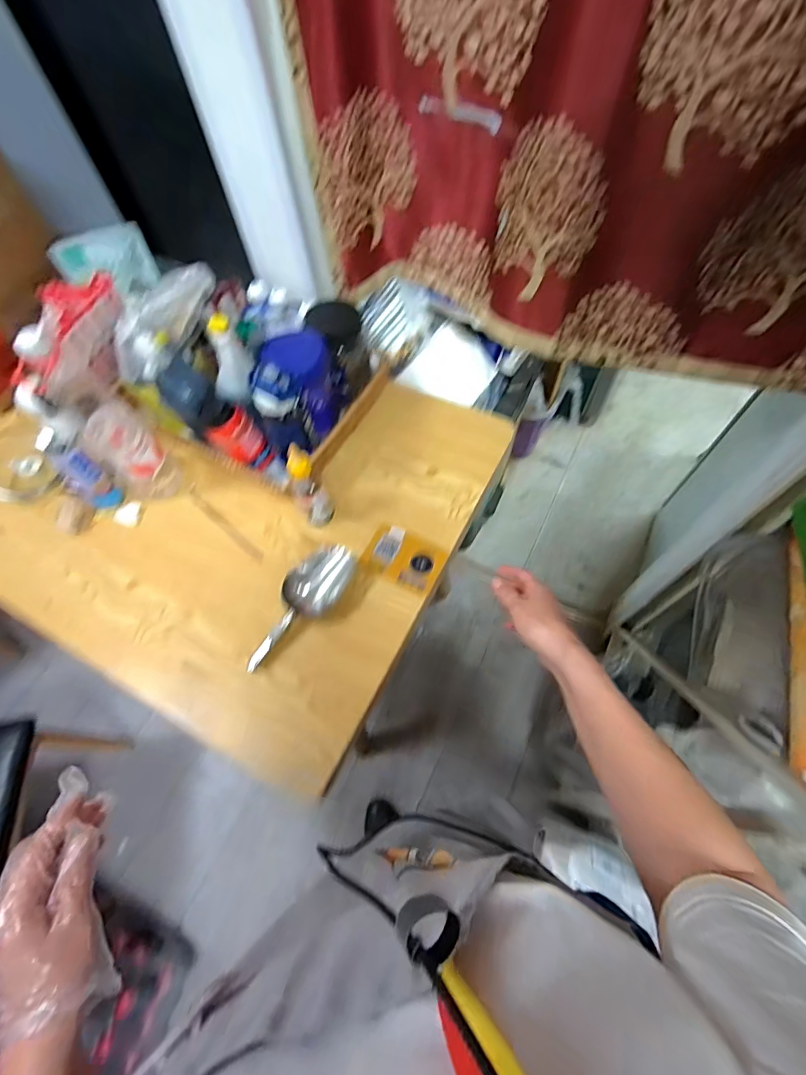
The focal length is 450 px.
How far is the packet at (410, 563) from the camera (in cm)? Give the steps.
Edges: (365, 548), (449, 590)
Actual size ≈ 15.0 cm
Size in pixels = √((449 − 365)² + (590 − 548)²) = 94 px
Depth = focal length × actual size / size in pixels = 450 × 15.0 / 94 = 71.8 cm
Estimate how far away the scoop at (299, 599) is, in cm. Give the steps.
Edges: (251, 656), (355, 572)
Actual size ≈ 20.1 cm
Size in pixels = √((355 − 251)² + (656 − 572)²) = 134 px
Depth = focal length × actual size / size in pixels = 450 × 20.1 / 134 = 67.5 cm
